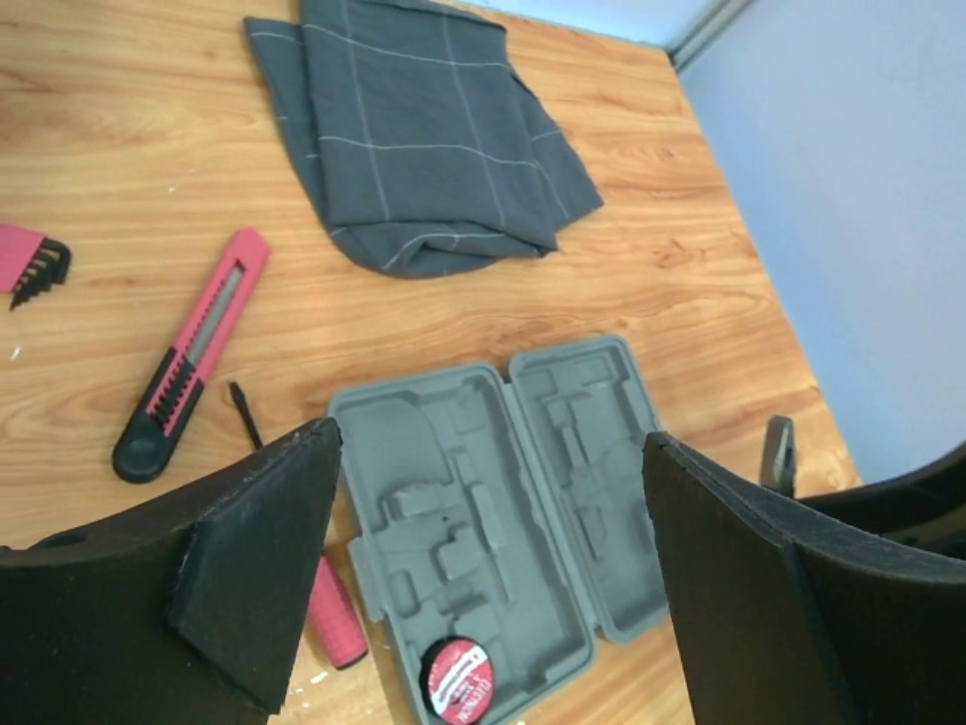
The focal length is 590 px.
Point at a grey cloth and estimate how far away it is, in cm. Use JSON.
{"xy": [438, 169], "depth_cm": 42.4}
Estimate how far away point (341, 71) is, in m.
0.429
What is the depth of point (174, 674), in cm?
7.5
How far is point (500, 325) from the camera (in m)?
0.442
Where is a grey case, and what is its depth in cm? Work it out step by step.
Pixel: (498, 491)
Opposite edges: (478, 364), (546, 694)
Size in the image = √((546 − 478)² + (694 − 364)²) = 337 px
Physical size ≈ 20.2 cm
Distance from the camera = focal length × physical size ÷ size in the image = 590 × 20.2 ÷ 337 = 35.4 cm
